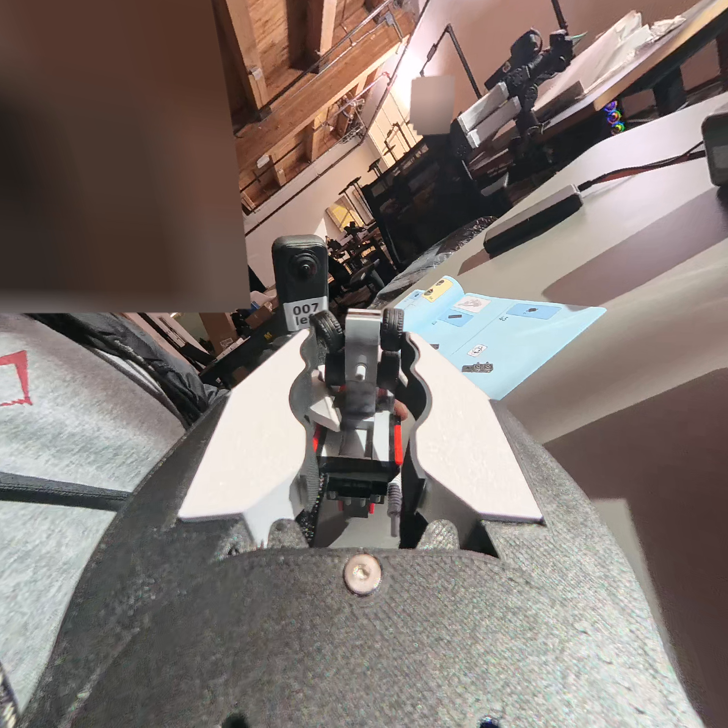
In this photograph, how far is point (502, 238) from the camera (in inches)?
18.06

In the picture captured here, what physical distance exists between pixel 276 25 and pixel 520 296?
5.606m

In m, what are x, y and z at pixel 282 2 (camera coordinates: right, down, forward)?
(-0.969, -4.284, 3.623)

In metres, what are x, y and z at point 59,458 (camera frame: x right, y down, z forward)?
(-0.157, 0.049, 0.158)

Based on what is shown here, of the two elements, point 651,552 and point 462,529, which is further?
point 651,552

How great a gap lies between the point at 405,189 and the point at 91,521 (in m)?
1.510

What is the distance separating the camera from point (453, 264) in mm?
560

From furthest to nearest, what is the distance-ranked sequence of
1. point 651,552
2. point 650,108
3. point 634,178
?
point 650,108
point 634,178
point 651,552

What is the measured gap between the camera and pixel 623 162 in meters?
0.434

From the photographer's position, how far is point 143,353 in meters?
0.260

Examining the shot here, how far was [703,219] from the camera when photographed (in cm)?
24.7

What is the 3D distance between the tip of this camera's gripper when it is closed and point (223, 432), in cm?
8.7

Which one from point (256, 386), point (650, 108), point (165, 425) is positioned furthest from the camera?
point (650, 108)

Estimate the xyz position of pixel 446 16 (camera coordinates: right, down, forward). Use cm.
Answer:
(112.3, -475.3, 417.7)

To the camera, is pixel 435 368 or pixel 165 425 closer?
pixel 435 368

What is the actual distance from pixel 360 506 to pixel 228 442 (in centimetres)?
9.8

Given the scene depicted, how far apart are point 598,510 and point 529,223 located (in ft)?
1.363

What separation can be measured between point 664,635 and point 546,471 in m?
0.094

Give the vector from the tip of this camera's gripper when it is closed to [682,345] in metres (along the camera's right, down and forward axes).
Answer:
(0.187, 0.004, 0.025)

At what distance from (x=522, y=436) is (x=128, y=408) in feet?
0.791

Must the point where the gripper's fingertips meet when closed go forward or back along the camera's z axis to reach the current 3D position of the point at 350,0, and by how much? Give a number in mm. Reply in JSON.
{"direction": "forward", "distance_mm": 4296}

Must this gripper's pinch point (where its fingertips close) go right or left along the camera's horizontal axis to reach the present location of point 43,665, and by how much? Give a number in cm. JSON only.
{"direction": "left", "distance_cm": 12.1}

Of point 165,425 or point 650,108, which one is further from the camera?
point 650,108

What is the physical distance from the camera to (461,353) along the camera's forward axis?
0.314m

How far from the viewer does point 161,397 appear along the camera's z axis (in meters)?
0.250

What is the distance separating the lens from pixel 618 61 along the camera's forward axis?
3.595ft

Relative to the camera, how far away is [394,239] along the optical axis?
1.471m
